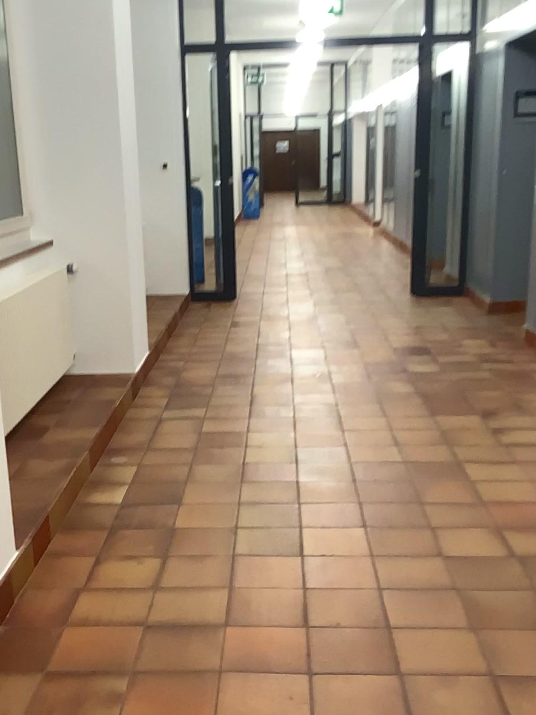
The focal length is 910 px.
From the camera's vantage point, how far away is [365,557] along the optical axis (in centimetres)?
321

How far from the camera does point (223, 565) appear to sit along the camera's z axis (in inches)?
125

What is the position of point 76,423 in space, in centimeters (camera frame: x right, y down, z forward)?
(-96, 33, 452)

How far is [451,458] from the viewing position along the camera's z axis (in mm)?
4204

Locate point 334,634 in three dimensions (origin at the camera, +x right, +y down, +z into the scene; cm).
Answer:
(20, 83, 270)

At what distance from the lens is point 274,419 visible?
478 centimetres

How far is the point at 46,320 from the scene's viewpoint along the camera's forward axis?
4688 mm

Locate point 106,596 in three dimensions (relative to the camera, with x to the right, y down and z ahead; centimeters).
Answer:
(-53, 78, 294)

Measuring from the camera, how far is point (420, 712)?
2.31 metres

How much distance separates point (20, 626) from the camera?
274 centimetres

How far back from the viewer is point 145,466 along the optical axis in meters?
4.12

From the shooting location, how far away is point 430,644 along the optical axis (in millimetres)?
2638
